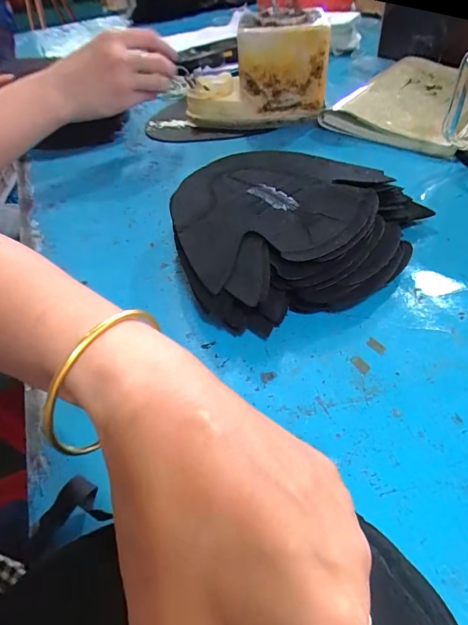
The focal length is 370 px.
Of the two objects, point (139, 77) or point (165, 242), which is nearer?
point (165, 242)

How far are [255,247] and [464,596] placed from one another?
22.8 cm

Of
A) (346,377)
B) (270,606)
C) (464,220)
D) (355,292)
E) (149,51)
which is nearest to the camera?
(270,606)

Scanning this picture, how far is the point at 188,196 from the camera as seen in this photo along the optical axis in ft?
1.095

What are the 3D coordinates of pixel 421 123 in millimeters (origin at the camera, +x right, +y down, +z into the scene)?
(251, -253, 484)

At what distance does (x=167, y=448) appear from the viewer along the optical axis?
104 mm

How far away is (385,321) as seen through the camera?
0.280 m

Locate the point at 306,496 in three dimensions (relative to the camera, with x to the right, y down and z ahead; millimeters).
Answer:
(23, 58, 115)

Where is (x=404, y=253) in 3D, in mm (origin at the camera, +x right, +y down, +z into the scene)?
(142, -49, 302)

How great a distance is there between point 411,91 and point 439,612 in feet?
2.024

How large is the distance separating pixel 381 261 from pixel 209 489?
23.9 cm

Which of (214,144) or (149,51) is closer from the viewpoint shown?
(149,51)

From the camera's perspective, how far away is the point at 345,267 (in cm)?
27.1

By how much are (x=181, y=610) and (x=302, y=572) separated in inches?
1.34

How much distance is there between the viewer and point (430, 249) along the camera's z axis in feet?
1.077

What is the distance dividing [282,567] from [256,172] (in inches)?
12.56

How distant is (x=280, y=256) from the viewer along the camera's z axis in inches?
10.39

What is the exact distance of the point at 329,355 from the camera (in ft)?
0.870

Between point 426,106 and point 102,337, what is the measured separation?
584 mm

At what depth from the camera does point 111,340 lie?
5.01 inches

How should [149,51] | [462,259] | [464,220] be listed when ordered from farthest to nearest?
[149,51]
[464,220]
[462,259]

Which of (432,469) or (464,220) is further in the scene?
(464,220)

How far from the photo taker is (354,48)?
0.766 meters
